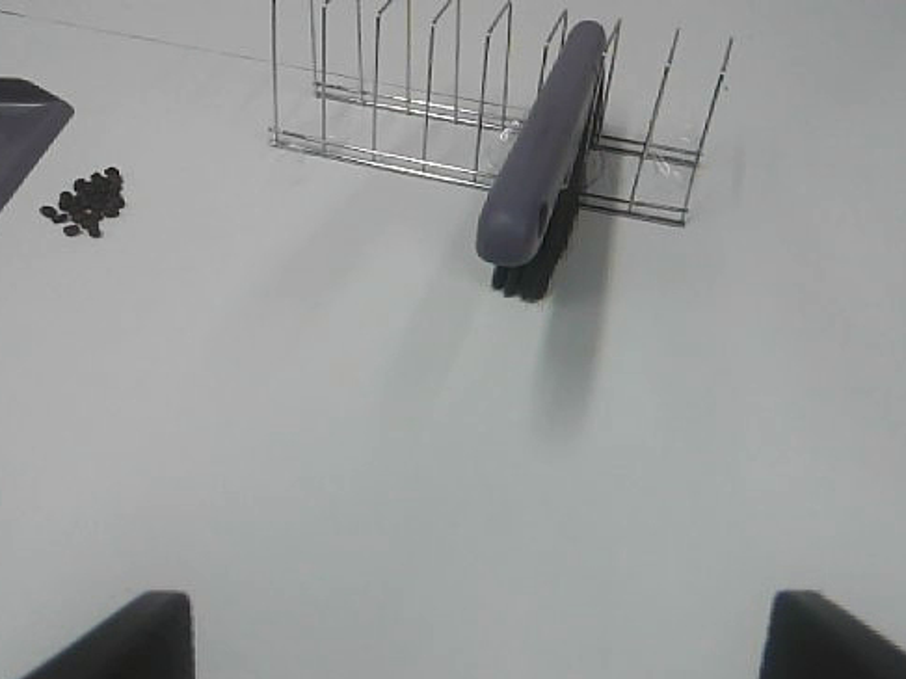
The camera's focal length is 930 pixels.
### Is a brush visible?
yes

